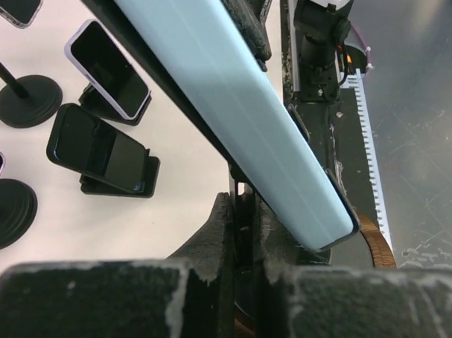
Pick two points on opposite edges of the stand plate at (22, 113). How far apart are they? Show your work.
Physical span ~ 11.1 cm
Opposite edges: (0, 118), (57, 84)
Span in pixels = sqrt((57 - 0)**2 + (118 - 84)**2) = 66 px
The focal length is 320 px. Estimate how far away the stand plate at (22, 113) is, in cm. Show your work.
Distance from the camera = focal length * physical span / span in pixels = 320 * 11.1 / 66 = 53.8 cm
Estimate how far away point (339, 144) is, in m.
0.536
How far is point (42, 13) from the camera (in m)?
0.695
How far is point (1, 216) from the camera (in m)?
0.467
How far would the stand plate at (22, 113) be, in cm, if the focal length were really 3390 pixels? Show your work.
Distance from the camera = focal length * physical span / span in pixels = 3390 * 11.1 / 66 = 570.1 cm
